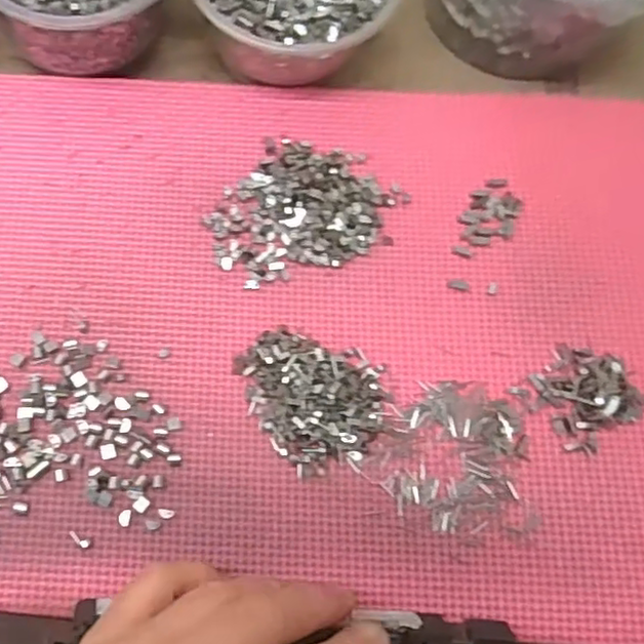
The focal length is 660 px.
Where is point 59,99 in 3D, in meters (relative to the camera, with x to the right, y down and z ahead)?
(-0.139, -0.116, 0.339)

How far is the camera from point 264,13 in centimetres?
34.2

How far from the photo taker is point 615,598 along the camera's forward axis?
0.304 m

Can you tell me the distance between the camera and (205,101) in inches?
14.14

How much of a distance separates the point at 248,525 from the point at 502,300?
0.163 m

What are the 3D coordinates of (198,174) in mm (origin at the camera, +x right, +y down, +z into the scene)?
(-66, -73, 340)

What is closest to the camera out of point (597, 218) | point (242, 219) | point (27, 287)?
point (27, 287)

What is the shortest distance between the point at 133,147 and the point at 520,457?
9.38 inches

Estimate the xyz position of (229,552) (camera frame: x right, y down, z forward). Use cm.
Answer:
(-4.0, 9.9, 27.2)

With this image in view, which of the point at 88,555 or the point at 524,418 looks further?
the point at 524,418

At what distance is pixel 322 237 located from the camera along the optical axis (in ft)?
1.099

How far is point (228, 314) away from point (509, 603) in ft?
0.572

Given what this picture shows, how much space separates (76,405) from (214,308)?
8.1 cm

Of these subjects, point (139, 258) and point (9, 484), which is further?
point (139, 258)

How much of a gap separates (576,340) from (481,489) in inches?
3.48

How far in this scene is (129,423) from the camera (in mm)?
281

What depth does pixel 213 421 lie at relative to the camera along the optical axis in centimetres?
29.3

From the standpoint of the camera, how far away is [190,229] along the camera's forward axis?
0.328 meters

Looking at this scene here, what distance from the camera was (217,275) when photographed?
32.1cm

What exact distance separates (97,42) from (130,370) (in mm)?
166

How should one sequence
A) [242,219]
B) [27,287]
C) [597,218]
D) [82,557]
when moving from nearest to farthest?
[82,557] < [27,287] < [242,219] < [597,218]

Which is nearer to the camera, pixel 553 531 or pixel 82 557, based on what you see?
pixel 82 557

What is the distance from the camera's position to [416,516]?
0.973ft
